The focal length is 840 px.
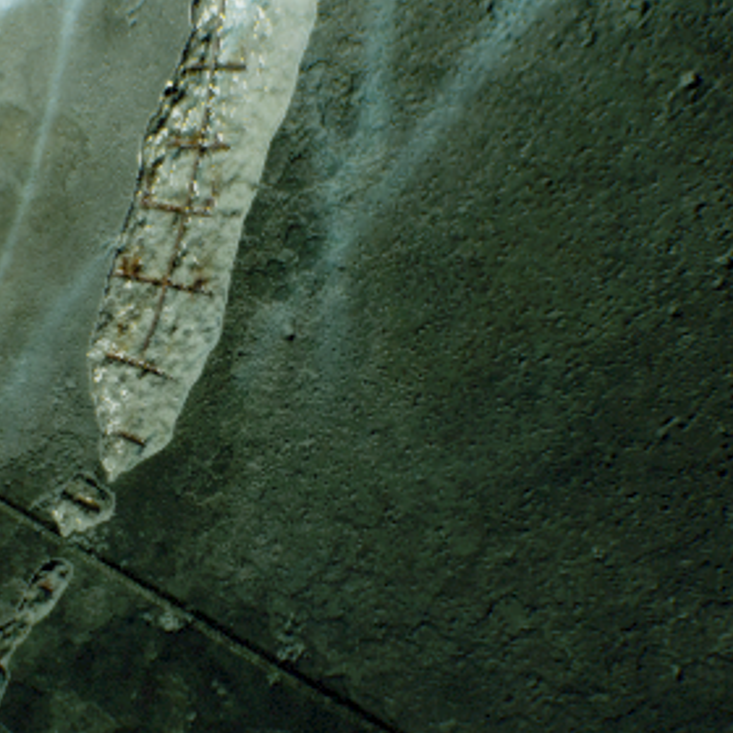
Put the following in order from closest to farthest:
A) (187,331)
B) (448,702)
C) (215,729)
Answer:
(448,702) < (215,729) < (187,331)

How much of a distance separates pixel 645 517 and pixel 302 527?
21.6 inches

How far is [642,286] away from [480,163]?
34cm

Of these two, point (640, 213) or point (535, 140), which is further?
point (535, 140)

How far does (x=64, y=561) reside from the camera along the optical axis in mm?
1660

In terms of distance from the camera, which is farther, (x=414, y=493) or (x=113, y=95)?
(x=113, y=95)

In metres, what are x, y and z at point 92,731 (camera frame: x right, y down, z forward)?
(-0.50, 0.67, 1.44)

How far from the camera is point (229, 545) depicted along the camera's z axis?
152 cm

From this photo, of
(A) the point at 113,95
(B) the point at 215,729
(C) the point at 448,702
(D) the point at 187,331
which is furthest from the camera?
(A) the point at 113,95

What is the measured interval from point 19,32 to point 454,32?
1.24m

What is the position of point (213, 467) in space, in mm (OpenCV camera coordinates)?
(-307, 200, 1605)

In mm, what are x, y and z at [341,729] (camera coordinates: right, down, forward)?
(-47, 569, 1304)

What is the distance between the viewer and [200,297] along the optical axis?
173cm

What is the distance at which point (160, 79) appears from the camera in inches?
72.7

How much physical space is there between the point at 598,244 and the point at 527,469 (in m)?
0.35

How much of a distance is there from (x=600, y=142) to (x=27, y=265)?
1.36 metres

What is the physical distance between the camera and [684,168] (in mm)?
1303

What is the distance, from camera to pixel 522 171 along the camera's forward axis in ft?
4.67

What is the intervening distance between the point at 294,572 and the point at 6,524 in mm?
745

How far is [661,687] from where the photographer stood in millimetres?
1176

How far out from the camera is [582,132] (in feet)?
4.52

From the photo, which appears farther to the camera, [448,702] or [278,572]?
[278,572]

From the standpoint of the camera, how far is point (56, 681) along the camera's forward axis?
4.99 feet
